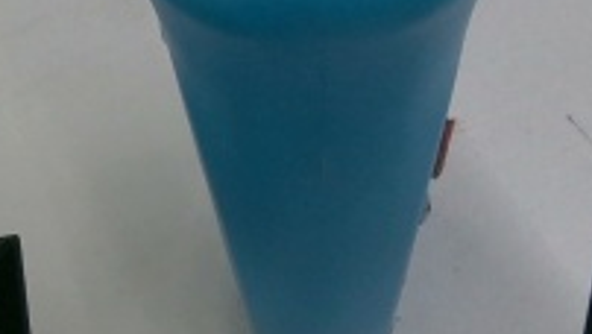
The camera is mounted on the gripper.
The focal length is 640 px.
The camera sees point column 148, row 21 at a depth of 0.28 metres.
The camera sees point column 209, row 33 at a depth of 0.07 metres.
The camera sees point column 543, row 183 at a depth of 0.23 metres.
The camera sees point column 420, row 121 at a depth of 0.09 metres.
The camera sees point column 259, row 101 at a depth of 0.08 metres.
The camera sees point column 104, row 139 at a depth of 0.25 metres.
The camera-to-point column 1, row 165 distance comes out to 0.24 metres.
